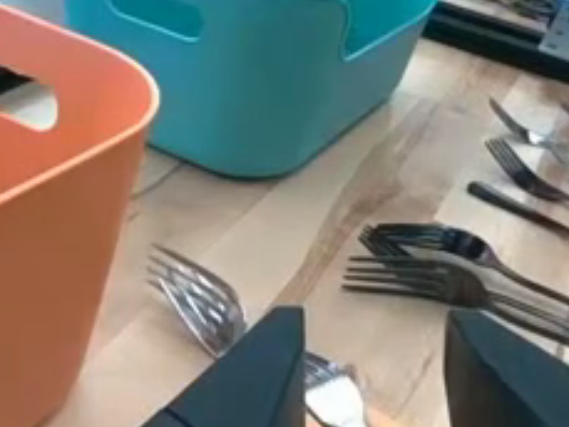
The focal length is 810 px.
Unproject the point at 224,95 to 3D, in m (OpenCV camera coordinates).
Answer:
(-0.031, -0.062, 0.423)

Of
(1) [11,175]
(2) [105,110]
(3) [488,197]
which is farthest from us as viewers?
(3) [488,197]

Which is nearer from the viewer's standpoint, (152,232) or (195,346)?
(195,346)

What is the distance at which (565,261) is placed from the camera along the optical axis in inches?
17.58

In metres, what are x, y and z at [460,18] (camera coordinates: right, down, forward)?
(0.173, -0.192, 0.783)

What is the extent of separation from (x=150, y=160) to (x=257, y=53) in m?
0.100

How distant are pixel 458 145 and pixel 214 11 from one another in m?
0.231

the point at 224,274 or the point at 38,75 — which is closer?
the point at 38,75

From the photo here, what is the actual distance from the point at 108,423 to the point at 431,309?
167 millimetres

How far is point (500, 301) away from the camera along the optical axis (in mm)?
402

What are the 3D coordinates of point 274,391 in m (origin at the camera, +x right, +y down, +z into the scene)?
(-0.001, 0.017, 0.079)

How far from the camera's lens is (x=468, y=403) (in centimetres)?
9.3

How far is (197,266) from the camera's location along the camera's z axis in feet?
1.259

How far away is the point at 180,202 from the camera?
16.97 inches

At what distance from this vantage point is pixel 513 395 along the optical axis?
7.9 centimetres

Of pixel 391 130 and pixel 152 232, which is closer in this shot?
pixel 152 232

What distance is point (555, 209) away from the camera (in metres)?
0.502

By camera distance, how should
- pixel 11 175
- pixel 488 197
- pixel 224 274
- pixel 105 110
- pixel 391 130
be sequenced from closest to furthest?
1. pixel 105 110
2. pixel 11 175
3. pixel 224 274
4. pixel 488 197
5. pixel 391 130

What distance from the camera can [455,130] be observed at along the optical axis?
579 millimetres

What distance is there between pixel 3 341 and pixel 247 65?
0.223 m

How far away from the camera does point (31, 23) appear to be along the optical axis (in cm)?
29.1

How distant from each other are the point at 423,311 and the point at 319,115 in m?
0.133
